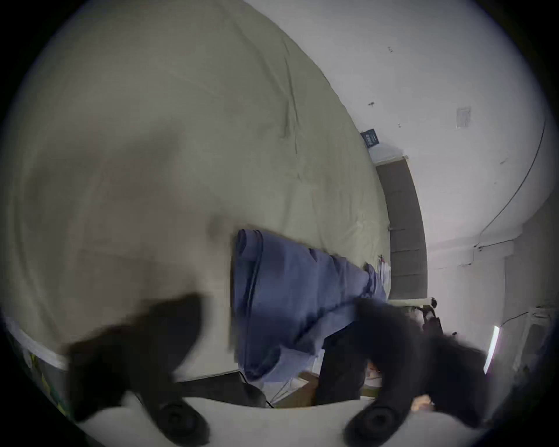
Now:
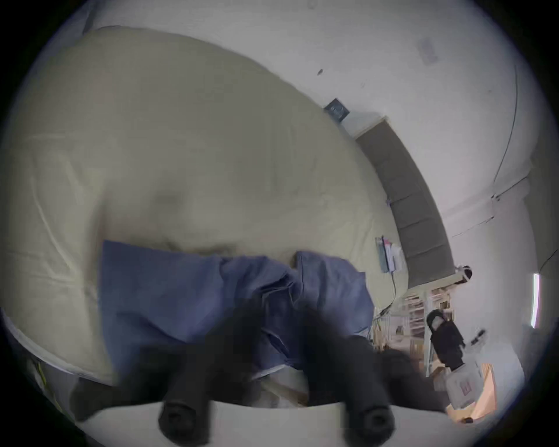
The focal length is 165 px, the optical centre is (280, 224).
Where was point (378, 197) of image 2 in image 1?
[383, 223]
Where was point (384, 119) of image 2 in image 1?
[405, 158]
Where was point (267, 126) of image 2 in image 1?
[344, 160]
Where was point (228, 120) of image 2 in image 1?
[332, 153]
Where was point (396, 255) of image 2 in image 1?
[386, 272]
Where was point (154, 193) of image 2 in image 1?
[316, 212]
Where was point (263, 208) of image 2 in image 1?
[346, 229]
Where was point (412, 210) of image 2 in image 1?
[406, 241]
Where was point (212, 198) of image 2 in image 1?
[333, 219]
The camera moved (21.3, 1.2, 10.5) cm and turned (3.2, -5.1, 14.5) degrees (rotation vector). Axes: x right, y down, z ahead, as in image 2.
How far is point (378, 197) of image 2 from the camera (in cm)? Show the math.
Match in image 1: (383, 223)
Lens distortion: too large to triangulate
Depth by eye ~ 77.1 cm
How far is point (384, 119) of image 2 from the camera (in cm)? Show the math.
Match in image 1: (405, 158)
Lens distortion: too large to triangulate
Depth by eye ~ 92.6 cm
